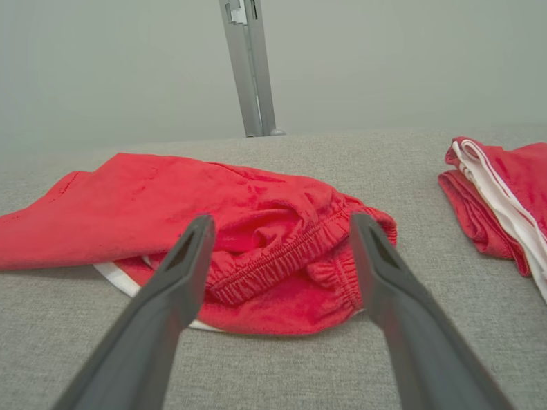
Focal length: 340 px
The estimated depth of the spot at (411, 189) from the camera is 11.7 inches.
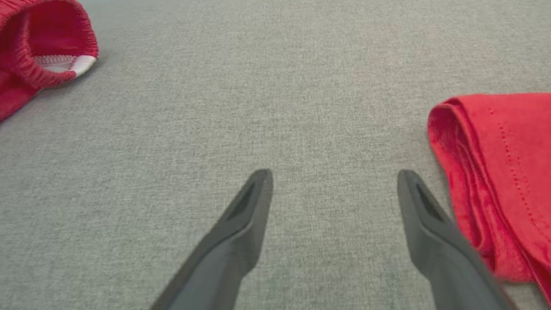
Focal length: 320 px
The estimated depth of the spot at (117, 125) from the camera is 8.5 inches.
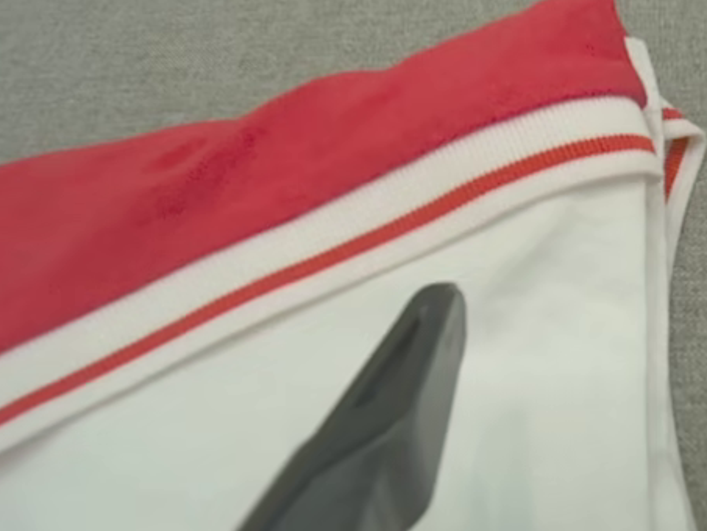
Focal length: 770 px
The estimated depth of the spot at (287, 38) from the camera is 8.9 inches.
